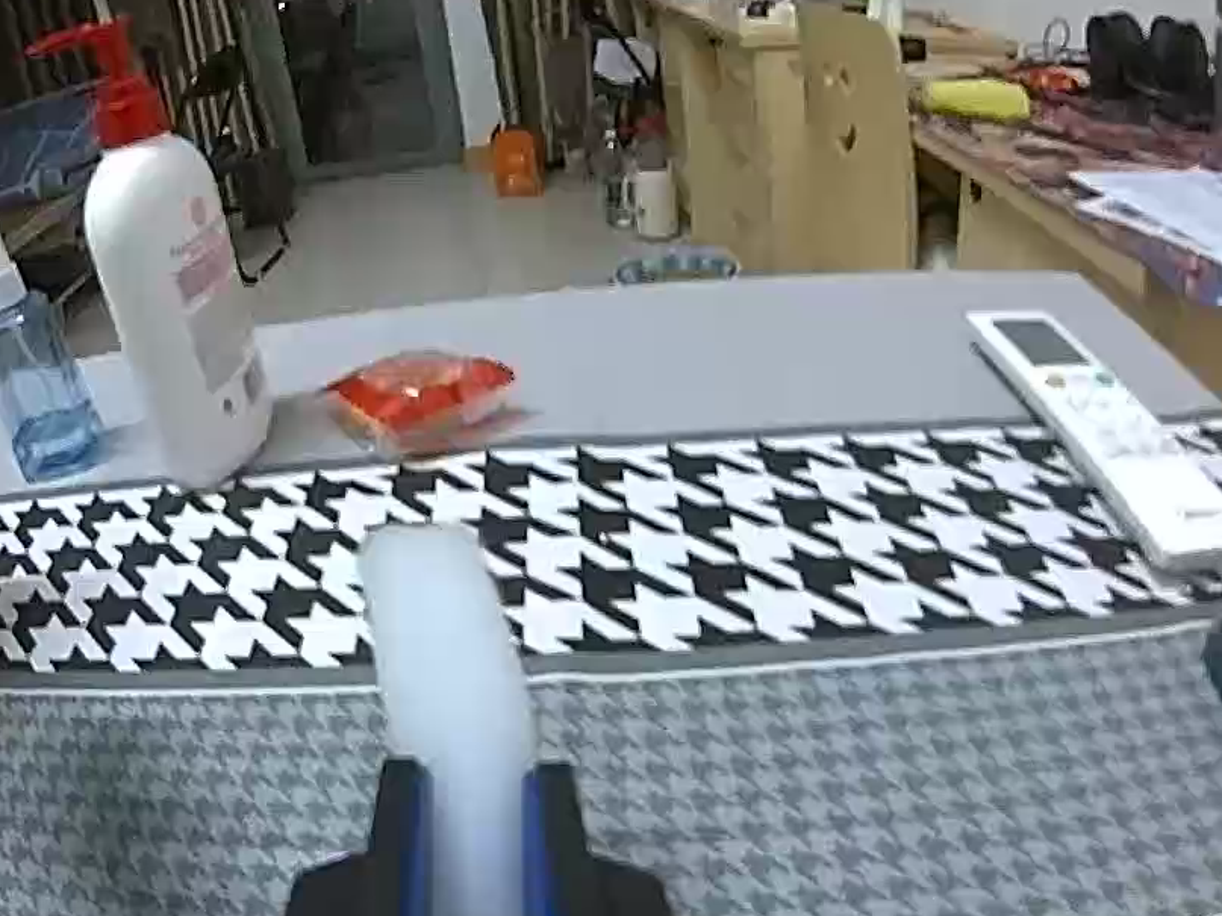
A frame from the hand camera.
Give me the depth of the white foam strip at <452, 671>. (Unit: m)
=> Somewhere near 0.138 metres.
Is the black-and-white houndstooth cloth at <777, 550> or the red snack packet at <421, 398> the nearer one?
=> Pretty sure it's the black-and-white houndstooth cloth.
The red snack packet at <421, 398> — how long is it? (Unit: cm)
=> Approximately 7.6 centimetres.
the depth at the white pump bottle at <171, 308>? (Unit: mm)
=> Close to 339 millimetres.
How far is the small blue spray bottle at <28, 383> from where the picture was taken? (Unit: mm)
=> Close to 397 millimetres.
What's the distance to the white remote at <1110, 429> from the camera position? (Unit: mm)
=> I'd say 295 millimetres.
